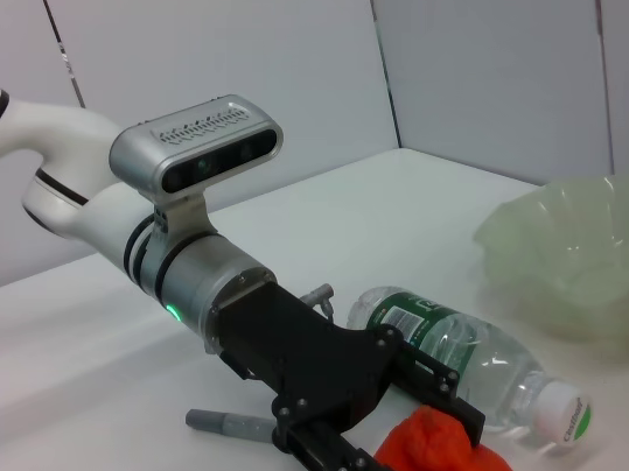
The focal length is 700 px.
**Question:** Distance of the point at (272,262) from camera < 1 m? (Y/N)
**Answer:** Y

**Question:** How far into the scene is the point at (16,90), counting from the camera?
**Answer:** about 0.845 m

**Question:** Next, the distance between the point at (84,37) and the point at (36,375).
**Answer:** about 0.421 m

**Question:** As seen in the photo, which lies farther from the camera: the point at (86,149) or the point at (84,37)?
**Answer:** the point at (84,37)

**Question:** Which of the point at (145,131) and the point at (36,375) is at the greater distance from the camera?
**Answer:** the point at (36,375)

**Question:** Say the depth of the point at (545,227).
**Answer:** about 0.592 m

